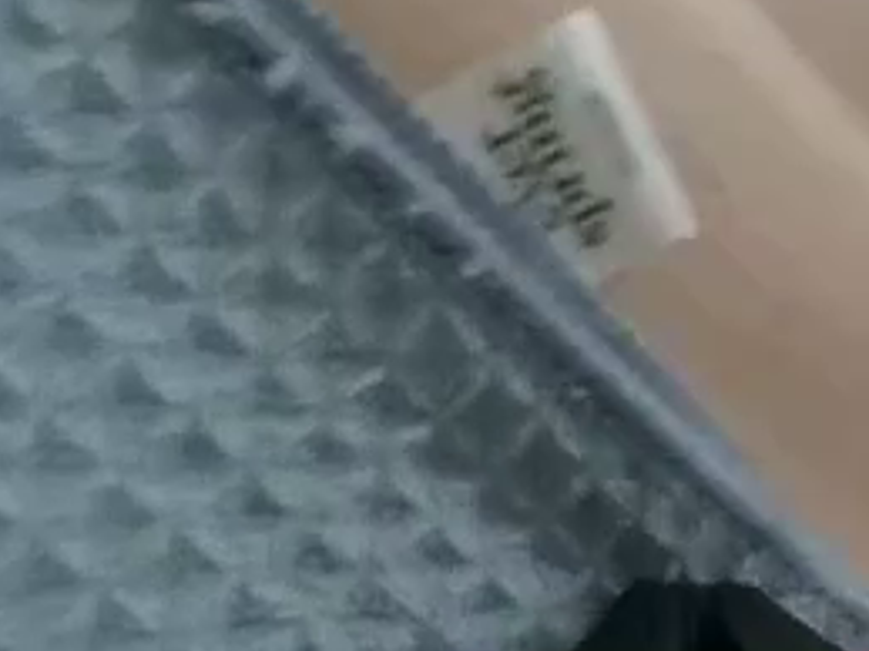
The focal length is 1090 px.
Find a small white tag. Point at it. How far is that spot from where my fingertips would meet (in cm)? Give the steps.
Where the fingertips would meet: at (702, 628), depth ≈ 10.9 cm
Small white tag: at (538, 115), depth ≈ 11.2 cm
Forward = object depth − fingertip depth = 11.2 − 10.9 = 0.3 cm
Right of the fingertips ≈ -1.7 cm
Down from the fingertips ≈ -5.2 cm
Total distance = √(forward² + right² + down²) = √(0.3² + (-1.7)² + (-5.2)²) = 5.5 cm
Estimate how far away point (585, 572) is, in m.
0.112
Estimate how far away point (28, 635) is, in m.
0.091
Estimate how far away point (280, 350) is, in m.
0.099
